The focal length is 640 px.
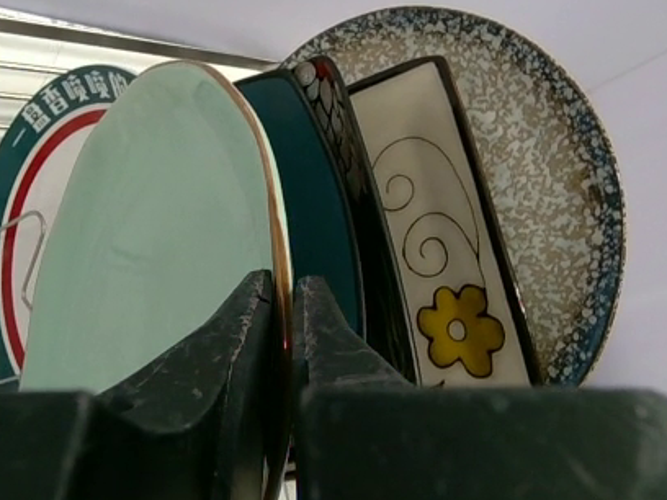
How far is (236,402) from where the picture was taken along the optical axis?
0.080 meters

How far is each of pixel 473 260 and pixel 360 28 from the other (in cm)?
16.3

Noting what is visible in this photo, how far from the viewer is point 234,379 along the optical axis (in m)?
0.085

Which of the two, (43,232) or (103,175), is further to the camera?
(43,232)

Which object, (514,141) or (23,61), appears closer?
(514,141)

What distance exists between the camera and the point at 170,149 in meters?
0.215

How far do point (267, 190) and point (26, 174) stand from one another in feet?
0.726

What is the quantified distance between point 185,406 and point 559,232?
0.297 m

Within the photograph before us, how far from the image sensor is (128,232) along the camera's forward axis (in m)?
0.230

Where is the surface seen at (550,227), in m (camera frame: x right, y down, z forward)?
(0.114, -0.012, 0.341)

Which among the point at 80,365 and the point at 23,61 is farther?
the point at 23,61

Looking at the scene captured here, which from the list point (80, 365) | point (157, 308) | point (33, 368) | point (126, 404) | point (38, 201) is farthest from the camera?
point (38, 201)

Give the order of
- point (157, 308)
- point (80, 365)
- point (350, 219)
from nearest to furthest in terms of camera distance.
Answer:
point (157, 308) < point (80, 365) < point (350, 219)

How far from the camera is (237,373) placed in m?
0.087

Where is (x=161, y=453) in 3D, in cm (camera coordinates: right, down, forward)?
(-1.2, 1.4, 4.6)

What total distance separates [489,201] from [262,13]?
28.3 cm

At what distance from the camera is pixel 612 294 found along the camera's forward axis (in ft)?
1.028

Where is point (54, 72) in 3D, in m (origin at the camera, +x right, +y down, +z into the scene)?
(-0.200, -0.127, 0.444)

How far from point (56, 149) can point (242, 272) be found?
19.4 cm

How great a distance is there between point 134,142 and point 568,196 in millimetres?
220

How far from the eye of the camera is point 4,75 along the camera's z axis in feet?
1.383

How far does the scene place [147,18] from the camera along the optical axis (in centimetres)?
49.0

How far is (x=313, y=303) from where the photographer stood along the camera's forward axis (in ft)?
0.391
